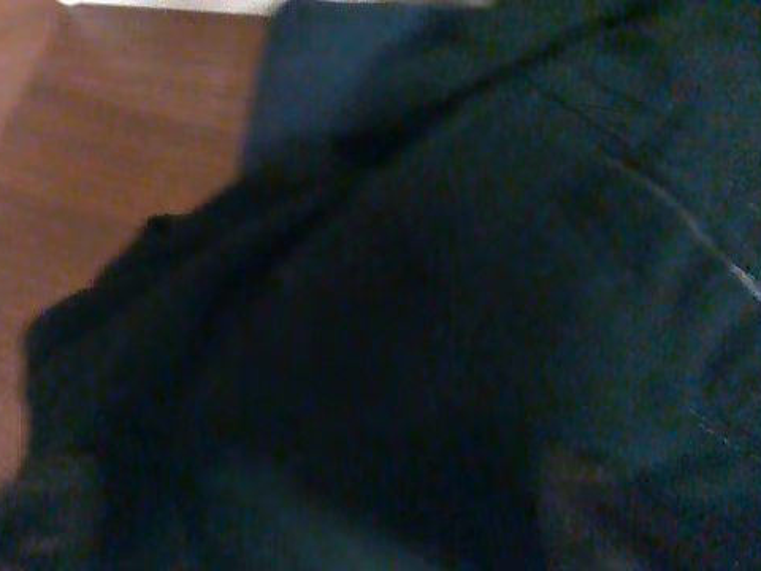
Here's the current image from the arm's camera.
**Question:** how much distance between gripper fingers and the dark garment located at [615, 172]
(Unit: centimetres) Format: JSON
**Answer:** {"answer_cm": 14.8}

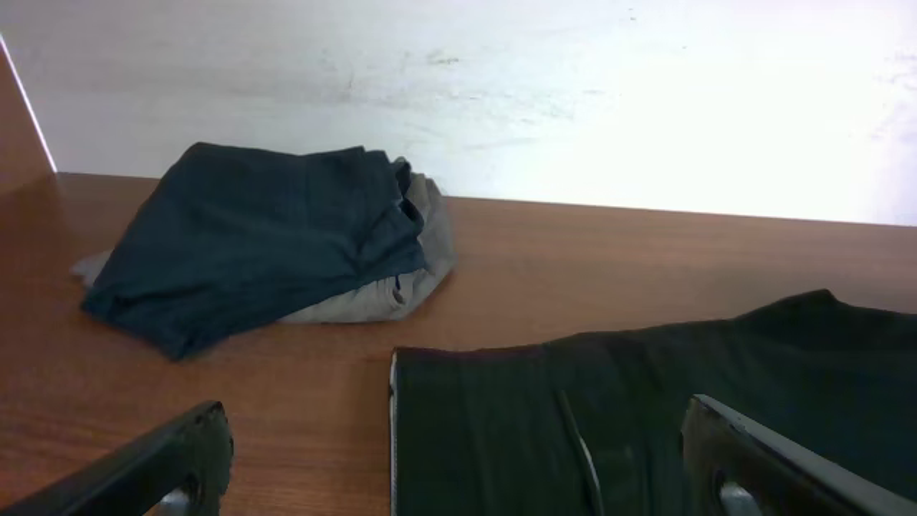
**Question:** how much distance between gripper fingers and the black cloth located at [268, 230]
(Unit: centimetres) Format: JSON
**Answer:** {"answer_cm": 35.0}

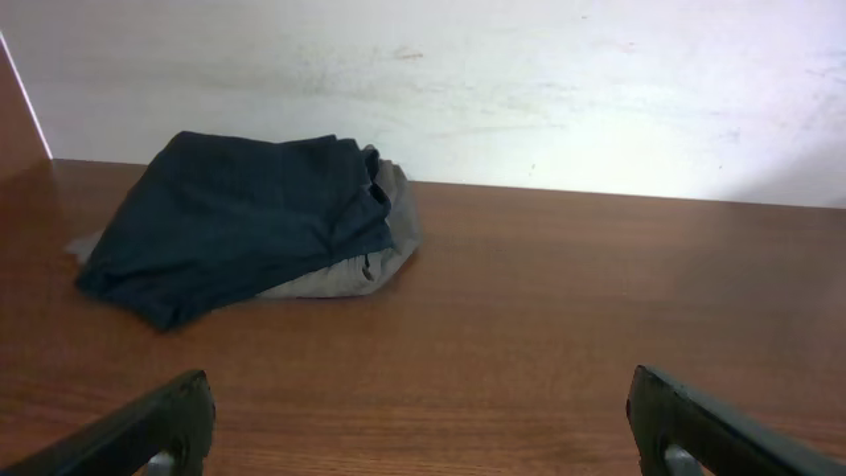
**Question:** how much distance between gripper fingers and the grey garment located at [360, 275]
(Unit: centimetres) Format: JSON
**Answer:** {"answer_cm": 27.9}

